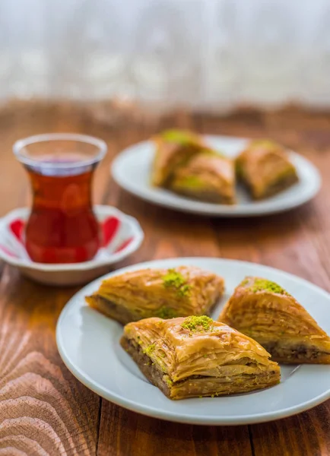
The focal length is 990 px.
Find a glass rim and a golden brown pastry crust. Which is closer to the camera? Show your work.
Glass rim: at (59, 137), depth ≈ 69.4 cm
Golden brown pastry crust: at (198, 357), depth ≈ 53.9 cm
Compare the depths: 53.9 < 69.4
Closer to the camera: golden brown pastry crust
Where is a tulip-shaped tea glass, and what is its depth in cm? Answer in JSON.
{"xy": [61, 197], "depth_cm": 67.0}
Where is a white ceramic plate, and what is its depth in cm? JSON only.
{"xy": [142, 188], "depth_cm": 81.8}
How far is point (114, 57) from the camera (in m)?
1.052
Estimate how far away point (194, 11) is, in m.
1.038
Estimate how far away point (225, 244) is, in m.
0.752
